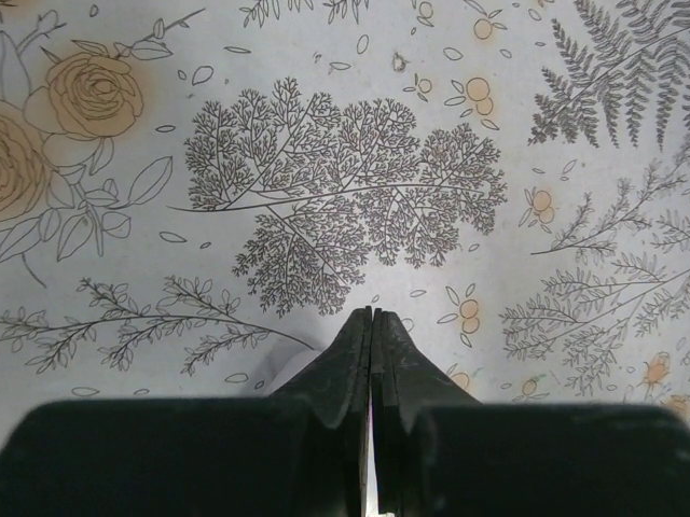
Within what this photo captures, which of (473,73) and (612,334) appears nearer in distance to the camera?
(473,73)

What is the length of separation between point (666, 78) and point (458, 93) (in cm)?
11.9

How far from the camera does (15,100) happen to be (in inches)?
5.94

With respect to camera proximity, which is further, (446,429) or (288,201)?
(288,201)

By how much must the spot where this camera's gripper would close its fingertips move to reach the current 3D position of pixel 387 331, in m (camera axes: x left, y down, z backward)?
(0.000, -0.002, 0.032)

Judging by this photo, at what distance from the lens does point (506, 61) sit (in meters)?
0.193

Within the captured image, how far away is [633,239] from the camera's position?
0.752 ft

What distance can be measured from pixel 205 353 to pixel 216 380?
0.012m

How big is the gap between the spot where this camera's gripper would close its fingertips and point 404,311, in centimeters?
5.3

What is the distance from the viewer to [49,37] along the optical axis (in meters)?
0.150

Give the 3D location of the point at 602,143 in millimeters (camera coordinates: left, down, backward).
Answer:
(-124, -56, -213)

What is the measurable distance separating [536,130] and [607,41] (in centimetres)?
5.6

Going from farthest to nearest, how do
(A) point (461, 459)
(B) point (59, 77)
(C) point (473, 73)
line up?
1. (C) point (473, 73)
2. (B) point (59, 77)
3. (A) point (461, 459)

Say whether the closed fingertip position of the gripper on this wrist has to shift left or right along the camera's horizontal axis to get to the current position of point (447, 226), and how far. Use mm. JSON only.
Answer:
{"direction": "right", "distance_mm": 34}

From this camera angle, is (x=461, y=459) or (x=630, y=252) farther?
(x=630, y=252)

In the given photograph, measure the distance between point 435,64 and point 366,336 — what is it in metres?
0.126

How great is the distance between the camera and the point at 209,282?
0.175 meters

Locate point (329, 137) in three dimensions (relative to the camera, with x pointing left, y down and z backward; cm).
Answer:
(0.6, -4.6, -17.8)

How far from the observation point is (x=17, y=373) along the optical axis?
0.164m

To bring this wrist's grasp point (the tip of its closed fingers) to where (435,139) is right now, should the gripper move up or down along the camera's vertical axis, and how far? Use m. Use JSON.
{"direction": "up", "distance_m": 0.070}

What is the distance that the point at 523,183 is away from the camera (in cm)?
20.5

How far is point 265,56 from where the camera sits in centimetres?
16.8

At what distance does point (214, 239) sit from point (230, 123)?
1.65 inches

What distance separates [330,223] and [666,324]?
0.675ft

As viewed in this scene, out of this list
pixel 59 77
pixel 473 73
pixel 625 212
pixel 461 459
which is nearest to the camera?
pixel 461 459

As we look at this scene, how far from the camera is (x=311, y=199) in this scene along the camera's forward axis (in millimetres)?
180

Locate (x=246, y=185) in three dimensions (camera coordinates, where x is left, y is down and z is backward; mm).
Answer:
(36, -27, -173)
